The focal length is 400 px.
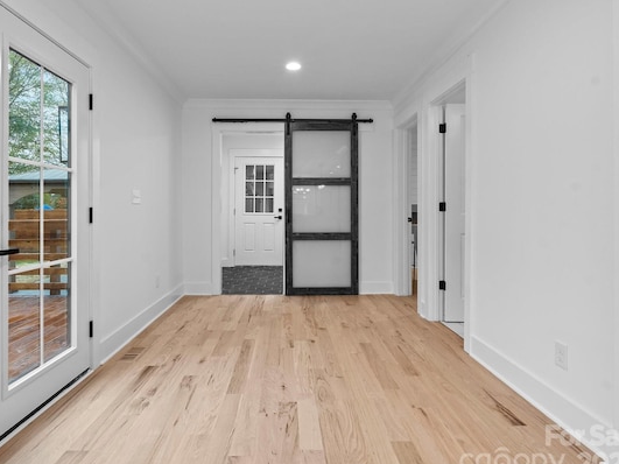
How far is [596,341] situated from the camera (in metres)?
1.83

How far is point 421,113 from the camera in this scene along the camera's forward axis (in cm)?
396

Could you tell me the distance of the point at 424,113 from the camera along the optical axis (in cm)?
385

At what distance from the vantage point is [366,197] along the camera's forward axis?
509 cm

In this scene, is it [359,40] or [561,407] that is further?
[359,40]

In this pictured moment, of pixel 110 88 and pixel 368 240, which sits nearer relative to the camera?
pixel 110 88

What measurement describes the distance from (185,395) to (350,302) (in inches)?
106

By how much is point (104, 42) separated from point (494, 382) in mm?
3438

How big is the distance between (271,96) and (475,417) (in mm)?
3854

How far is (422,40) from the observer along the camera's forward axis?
3.18m

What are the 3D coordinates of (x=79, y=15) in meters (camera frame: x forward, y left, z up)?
(2.40, 1.44, 1.36)

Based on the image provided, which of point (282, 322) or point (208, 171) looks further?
point (208, 171)

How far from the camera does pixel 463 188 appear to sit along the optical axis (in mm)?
3760

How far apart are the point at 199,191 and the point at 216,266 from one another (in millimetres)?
954

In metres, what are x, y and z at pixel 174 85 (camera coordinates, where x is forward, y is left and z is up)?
(4.20, 1.46, 1.58)

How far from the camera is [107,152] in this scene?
9.16 feet

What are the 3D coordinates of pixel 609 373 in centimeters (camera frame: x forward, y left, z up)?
(177, -125, -59)

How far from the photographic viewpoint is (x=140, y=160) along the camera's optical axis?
345 centimetres

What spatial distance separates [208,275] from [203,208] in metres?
0.85

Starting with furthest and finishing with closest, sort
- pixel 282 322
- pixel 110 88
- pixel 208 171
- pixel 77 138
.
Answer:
pixel 208 171 > pixel 282 322 > pixel 110 88 > pixel 77 138

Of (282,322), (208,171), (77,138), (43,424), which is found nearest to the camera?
(43,424)

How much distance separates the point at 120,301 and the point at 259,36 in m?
2.31

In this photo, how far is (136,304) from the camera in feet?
11.2
